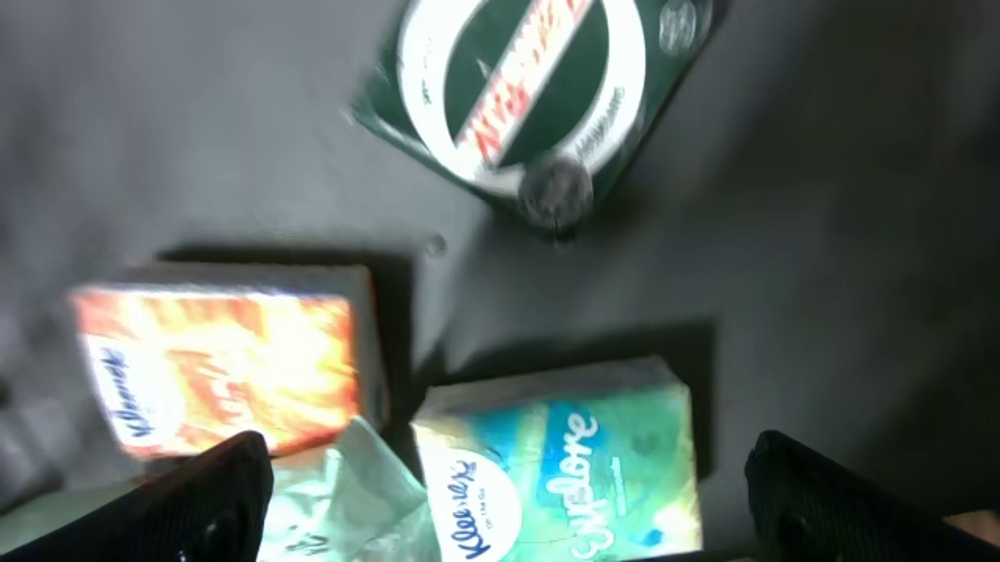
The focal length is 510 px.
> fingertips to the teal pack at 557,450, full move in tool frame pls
0.015 m right, 0.026 m down, 0.029 m forward.
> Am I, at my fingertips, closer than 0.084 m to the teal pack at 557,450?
Yep.
